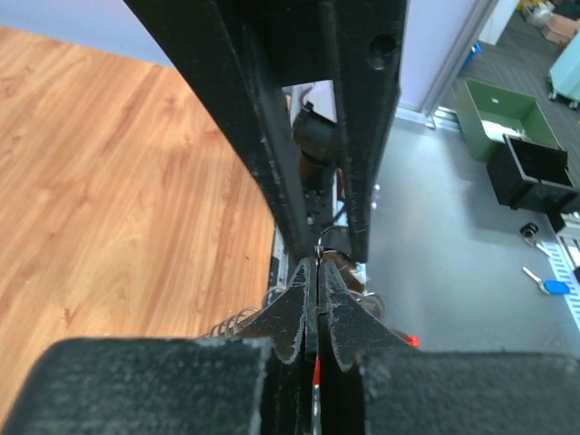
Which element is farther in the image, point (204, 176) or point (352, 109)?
point (204, 176)

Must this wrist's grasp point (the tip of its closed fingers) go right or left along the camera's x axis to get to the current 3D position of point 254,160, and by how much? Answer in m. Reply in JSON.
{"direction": "left", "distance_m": 0.022}

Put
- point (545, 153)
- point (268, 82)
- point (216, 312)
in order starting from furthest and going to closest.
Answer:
point (545, 153)
point (216, 312)
point (268, 82)

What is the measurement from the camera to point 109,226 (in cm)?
50.6

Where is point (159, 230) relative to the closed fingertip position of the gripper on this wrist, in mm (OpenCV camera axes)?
(-177, -2, 368)

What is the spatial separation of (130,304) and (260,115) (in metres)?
0.391

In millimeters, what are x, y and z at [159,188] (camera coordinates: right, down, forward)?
(-181, -40, 560)

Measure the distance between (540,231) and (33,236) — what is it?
0.774 m

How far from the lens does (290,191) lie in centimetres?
13.7

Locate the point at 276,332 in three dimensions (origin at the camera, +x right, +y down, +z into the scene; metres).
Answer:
(-0.003, 0.024, 0.081)

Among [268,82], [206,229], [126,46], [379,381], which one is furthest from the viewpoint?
[126,46]

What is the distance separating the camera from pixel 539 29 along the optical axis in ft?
13.678

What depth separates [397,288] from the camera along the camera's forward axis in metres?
0.531

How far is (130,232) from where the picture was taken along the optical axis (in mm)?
507

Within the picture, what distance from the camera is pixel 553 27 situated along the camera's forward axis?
391.8 centimetres

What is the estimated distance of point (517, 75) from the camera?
320.5 cm

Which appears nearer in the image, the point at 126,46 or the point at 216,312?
the point at 216,312

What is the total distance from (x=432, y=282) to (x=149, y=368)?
568 millimetres

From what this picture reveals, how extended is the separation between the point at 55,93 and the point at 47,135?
10.0 cm

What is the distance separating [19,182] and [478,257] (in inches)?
25.90

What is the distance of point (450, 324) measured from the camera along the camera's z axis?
0.511 m

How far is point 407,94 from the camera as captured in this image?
0.820 meters

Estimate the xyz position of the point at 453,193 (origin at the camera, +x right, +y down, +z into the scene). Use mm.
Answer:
(298, -44, 691)

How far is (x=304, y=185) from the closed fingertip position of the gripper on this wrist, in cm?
44.7

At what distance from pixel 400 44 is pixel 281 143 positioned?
52 millimetres

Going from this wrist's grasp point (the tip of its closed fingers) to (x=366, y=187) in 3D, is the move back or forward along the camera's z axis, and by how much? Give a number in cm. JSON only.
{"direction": "back", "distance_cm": 2.2}

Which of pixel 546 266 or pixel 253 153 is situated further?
pixel 546 266
